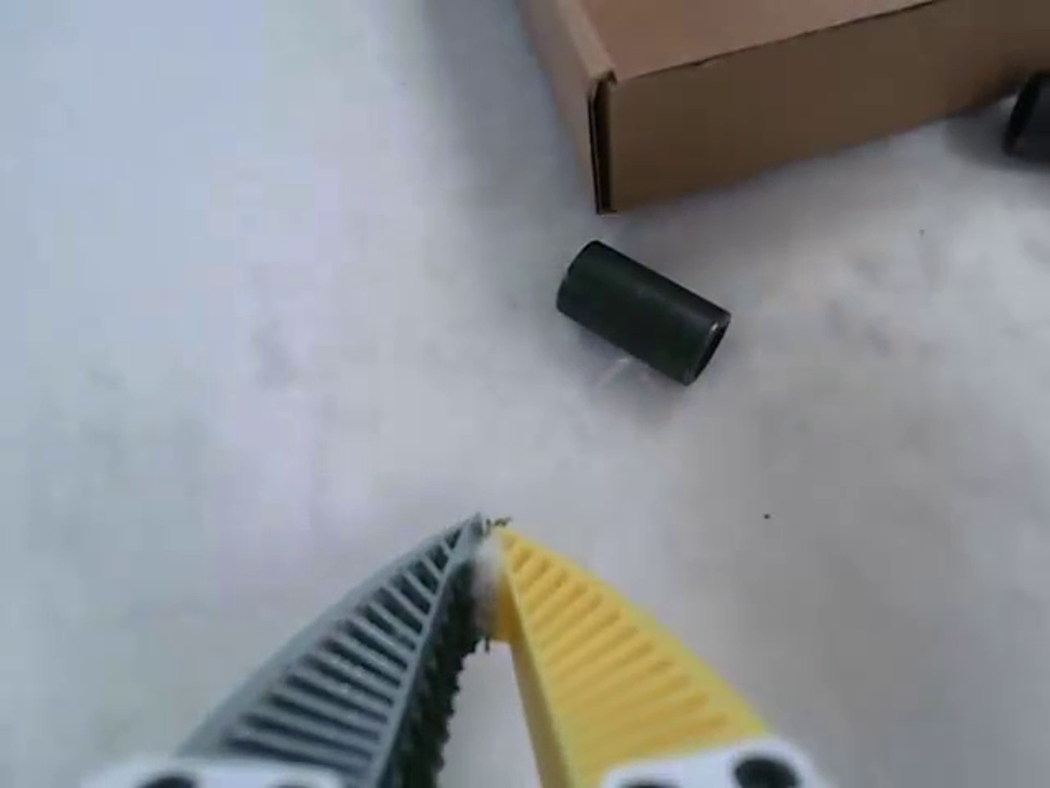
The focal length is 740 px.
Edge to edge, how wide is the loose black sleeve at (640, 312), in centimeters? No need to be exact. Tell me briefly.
A gripper closing on the loose black sleeve at (640, 312) needs an opening of about 2cm.

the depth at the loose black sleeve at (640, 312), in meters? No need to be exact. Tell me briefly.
From the viewpoint of this photo, the loose black sleeve at (640, 312) is 0.16m away.

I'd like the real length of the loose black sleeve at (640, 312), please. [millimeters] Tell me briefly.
The maximum extent of the loose black sleeve at (640, 312) is roughly 38mm.

